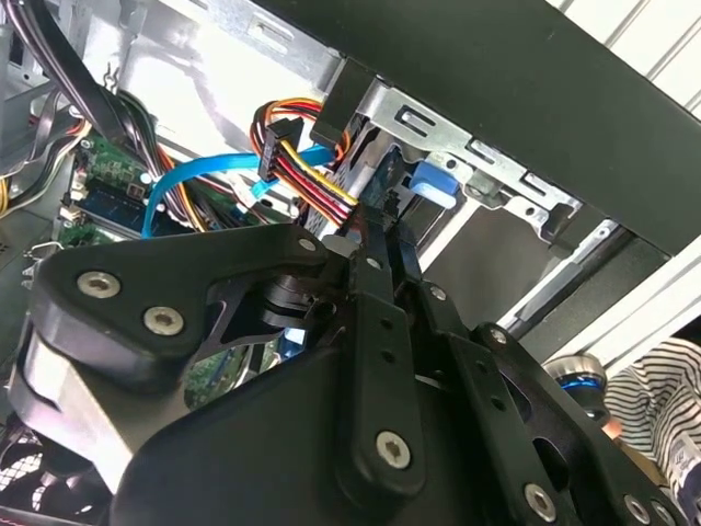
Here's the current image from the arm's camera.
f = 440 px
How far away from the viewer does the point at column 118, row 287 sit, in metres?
It's roughly 0.071 m from the lens.

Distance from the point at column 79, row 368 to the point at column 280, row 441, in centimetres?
Looks like 3.3 cm.

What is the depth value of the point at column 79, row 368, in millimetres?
Around 66 mm.

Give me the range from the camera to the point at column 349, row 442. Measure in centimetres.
Approximately 6.2 cm.

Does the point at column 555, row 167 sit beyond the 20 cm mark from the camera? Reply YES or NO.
NO

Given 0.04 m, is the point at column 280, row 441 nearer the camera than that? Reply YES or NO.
NO

